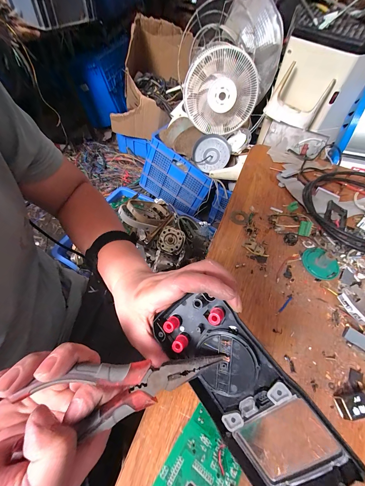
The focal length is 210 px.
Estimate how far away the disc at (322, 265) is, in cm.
39.4
